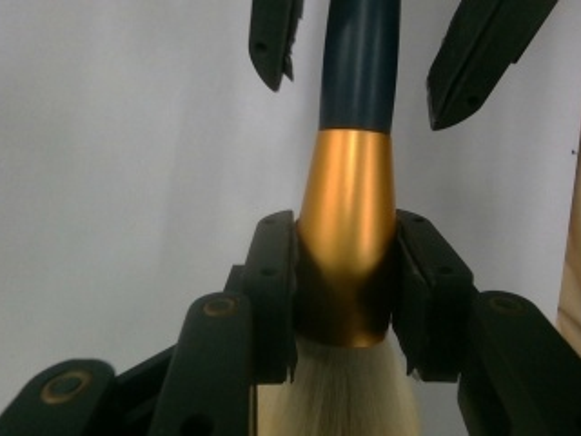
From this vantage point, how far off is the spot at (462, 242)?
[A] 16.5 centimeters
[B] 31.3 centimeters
A
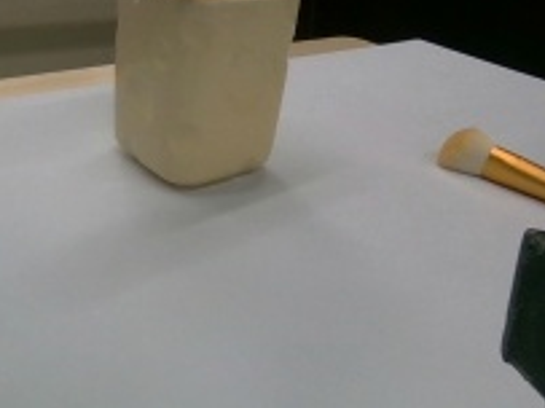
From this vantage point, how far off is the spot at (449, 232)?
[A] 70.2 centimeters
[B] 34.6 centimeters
B
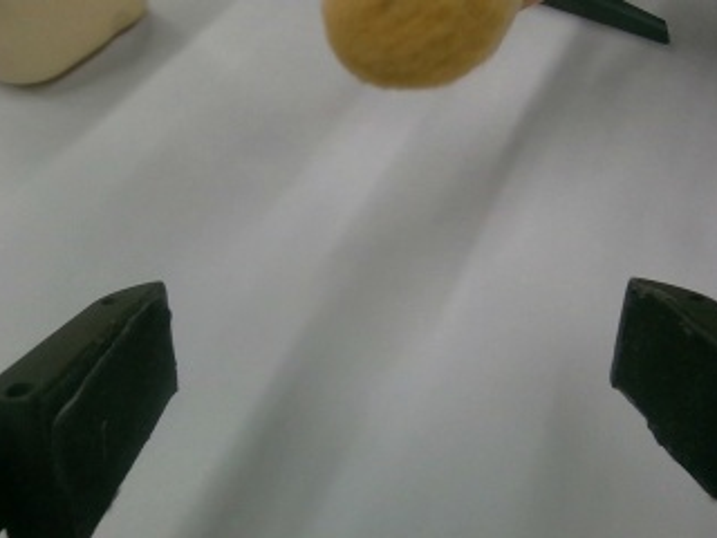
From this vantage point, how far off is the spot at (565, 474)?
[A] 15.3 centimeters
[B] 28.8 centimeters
A
